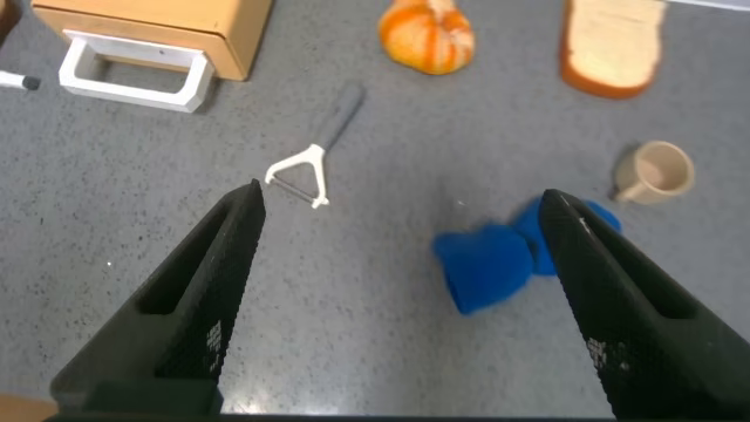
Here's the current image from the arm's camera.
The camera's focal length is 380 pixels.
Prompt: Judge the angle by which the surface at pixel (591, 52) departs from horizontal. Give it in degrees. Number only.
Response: 1

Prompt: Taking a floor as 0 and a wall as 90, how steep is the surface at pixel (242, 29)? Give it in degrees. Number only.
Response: 90

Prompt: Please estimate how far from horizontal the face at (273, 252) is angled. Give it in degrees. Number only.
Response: 0

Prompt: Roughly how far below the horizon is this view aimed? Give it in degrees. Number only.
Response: 74

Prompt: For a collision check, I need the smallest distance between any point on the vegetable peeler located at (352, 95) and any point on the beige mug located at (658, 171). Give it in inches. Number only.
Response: 11

